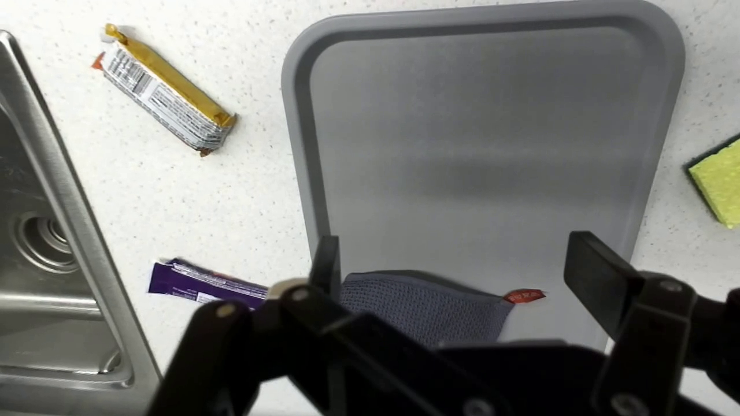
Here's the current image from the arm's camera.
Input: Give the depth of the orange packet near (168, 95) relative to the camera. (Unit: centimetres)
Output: The depth is 34.9 centimetres.
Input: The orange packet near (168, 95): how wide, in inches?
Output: Maybe 1.7 inches.
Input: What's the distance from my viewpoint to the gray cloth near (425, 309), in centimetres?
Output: 42.0 centimetres.
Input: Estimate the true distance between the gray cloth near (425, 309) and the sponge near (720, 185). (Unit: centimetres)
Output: About 27.3 centimetres, straight-line.
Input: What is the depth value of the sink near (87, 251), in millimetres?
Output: I'd estimate 475 millimetres.
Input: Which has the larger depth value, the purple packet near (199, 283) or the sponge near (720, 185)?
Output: The more distant is the purple packet.
